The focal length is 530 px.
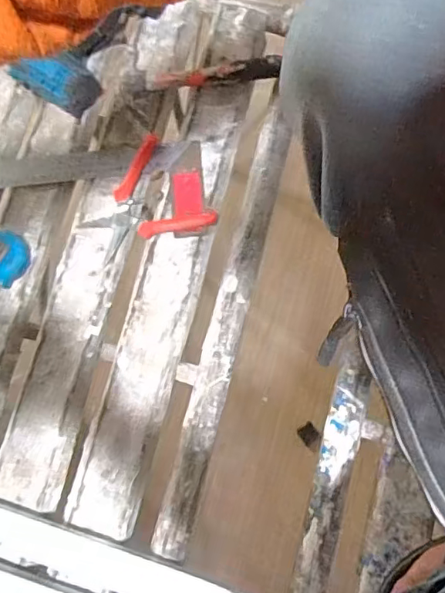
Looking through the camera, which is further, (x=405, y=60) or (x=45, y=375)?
(x=45, y=375)

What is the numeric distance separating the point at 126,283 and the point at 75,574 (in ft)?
2.32

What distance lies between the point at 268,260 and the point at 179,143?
1709mm

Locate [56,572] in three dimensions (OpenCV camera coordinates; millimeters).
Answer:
(-182, 303, 578)

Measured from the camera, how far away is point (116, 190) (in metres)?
0.66

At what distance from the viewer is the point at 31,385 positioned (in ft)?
2.08

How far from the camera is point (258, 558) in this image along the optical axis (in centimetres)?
206.5

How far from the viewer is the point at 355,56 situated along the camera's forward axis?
0.25 m

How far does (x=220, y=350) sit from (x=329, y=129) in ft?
1.27

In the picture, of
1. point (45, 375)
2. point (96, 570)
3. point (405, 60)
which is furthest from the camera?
point (45, 375)

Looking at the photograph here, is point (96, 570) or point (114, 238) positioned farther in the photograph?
point (114, 238)

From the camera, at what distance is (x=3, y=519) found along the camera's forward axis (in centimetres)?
57.9

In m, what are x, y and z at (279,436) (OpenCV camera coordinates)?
(0.243, 0.596, 2.256)

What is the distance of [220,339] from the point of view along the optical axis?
2.054 ft

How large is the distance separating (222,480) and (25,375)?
1.68 metres

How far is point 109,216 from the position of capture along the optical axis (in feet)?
2.19

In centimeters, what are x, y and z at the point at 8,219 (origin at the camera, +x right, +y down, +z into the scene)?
(-27.8, -10.0, 68.0)

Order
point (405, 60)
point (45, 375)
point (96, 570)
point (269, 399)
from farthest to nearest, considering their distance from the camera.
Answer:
1. point (269, 399)
2. point (45, 375)
3. point (96, 570)
4. point (405, 60)

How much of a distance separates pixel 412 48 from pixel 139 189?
466 millimetres

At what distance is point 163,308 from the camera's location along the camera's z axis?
642 mm

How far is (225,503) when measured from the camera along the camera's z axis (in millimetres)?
2127

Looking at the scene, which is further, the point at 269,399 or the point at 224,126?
the point at 269,399

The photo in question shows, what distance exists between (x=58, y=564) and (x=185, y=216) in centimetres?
41.7
